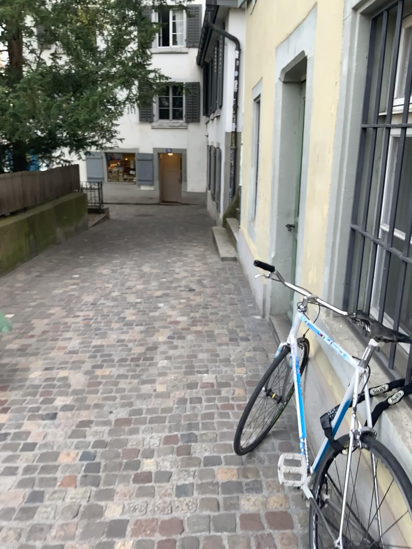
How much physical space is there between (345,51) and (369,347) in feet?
4.31

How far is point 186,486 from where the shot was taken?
84.0 inches

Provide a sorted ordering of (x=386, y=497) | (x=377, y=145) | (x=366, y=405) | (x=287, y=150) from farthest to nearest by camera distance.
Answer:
(x=287, y=150), (x=377, y=145), (x=366, y=405), (x=386, y=497)

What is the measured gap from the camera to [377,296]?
195cm

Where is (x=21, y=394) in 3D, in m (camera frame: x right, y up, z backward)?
(-1.23, -0.84, -3.05)

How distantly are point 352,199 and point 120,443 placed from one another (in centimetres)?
175

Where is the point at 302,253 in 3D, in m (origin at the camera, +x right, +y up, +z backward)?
(0.59, 0.09, -2.76)

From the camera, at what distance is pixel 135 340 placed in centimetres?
395

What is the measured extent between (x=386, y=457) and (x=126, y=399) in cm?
185

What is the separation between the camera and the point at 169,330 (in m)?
4.17

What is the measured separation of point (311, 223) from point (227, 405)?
48.4 inches

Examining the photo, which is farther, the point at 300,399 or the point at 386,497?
the point at 300,399

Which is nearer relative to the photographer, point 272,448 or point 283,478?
point 283,478

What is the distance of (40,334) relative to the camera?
4.18m

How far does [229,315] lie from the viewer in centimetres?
448

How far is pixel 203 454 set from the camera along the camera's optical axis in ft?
7.78

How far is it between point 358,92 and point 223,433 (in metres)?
1.87

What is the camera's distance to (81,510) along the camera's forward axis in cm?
201

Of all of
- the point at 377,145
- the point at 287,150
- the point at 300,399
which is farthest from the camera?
the point at 287,150

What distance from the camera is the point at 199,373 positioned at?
3.30m

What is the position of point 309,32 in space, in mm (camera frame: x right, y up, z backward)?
(606, 1379, -2666)

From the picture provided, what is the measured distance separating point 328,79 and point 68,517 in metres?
2.40

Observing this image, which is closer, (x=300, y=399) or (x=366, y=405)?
(x=366, y=405)
